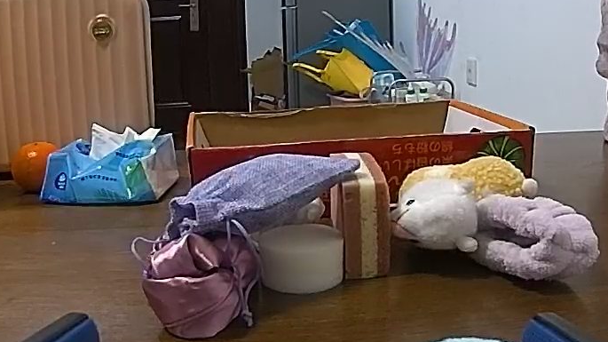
How wide does the hand have to open to take the lilac cloth pouch at <259, 194> in centimetres?
Answer: About 4.6 cm
I want to know how far the lilac cloth pouch at <259, 194> is from the camera. Report lengths in centimetres.
Answer: About 41.5 cm
What is the distance between the lilac plush at <540, 238> and the lilac cloth pouch at <259, 194>, measured point to point in centimetres?
Answer: About 18.8 cm
Now determine: the ribbed peach suitcase or the lilac plush at <540, 238>, which is farther from the camera?
Answer: The ribbed peach suitcase
